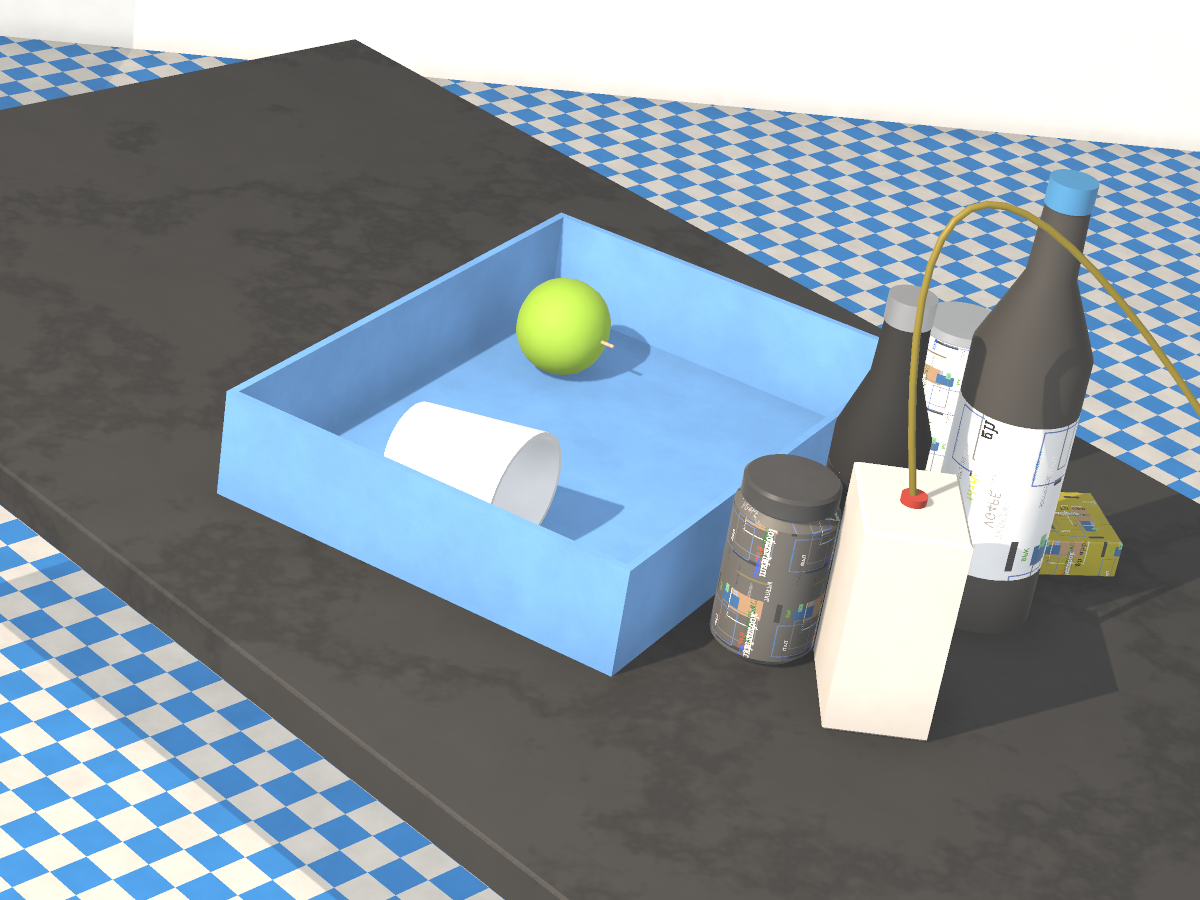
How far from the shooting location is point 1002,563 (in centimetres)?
181.1

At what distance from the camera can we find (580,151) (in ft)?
14.562

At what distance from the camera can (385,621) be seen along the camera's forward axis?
174.5cm

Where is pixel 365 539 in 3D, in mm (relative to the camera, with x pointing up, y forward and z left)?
(-56, 1794, 146)

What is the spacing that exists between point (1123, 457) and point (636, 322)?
5.971ft

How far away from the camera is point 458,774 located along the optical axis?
5.311 ft

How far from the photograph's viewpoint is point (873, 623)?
1676mm

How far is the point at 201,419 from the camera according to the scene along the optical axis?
75.93 inches

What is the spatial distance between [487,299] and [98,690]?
109.9cm

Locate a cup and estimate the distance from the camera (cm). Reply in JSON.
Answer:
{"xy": [480, 457], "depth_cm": 178.3}

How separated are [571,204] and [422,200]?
0.406 ft

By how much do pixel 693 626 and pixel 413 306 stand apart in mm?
332

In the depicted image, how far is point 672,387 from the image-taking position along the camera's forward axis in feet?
6.771

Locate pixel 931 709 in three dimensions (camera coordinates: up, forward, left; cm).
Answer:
(-15.4, 170.5, -19.7)

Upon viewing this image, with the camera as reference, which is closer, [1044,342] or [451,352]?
[1044,342]

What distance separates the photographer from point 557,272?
2.139 m

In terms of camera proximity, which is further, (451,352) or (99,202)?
(99,202)

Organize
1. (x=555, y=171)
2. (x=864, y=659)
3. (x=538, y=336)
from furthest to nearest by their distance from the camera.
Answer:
(x=555, y=171) > (x=538, y=336) > (x=864, y=659)
